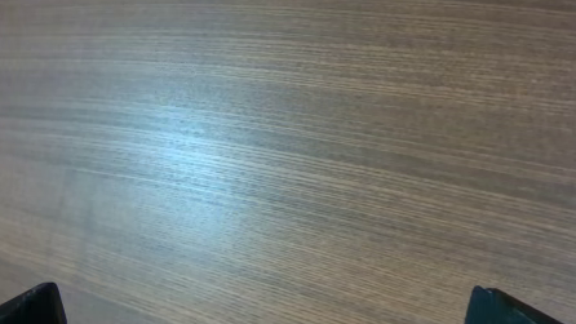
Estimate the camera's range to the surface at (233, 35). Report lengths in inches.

Estimated at 14.2 inches.

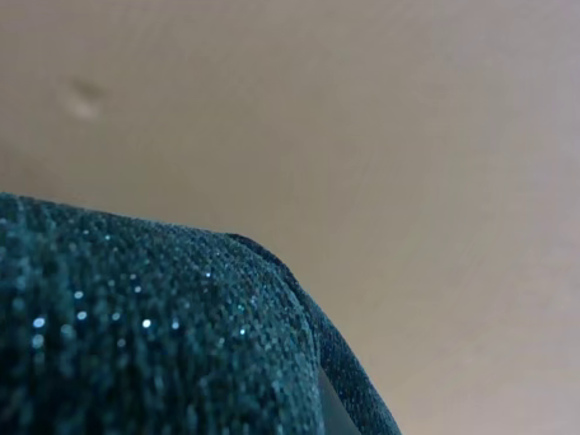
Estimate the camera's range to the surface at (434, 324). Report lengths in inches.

Estimated at 11.0 inches.

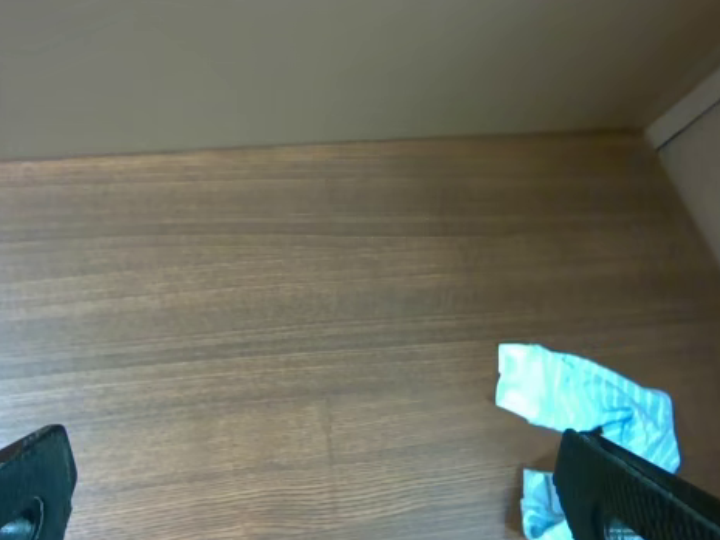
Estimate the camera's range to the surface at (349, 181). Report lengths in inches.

Estimated at 21.8 inches.

